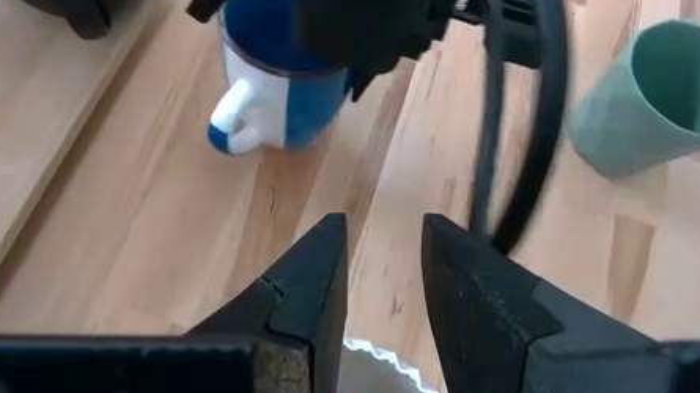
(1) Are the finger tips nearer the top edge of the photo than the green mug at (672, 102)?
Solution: No
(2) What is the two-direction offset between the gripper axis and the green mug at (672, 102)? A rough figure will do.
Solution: 238mm to the right / 43mm down
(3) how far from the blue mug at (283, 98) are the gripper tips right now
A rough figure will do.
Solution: Approximately 190mm
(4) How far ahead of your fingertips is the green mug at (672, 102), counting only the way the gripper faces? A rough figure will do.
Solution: Approximately 278mm
